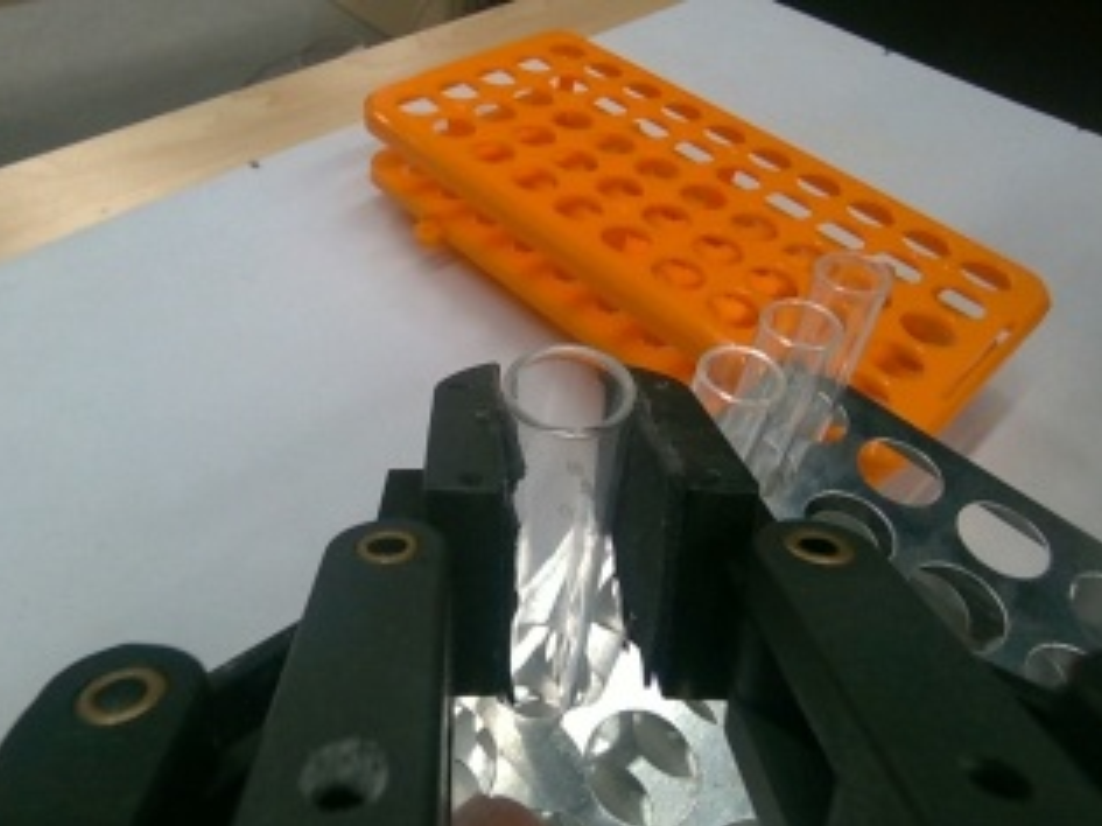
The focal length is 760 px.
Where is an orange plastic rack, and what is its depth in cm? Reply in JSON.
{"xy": [631, 204], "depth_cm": 27.2}
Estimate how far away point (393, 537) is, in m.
0.075
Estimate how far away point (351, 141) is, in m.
0.375
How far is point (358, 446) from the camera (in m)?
0.255
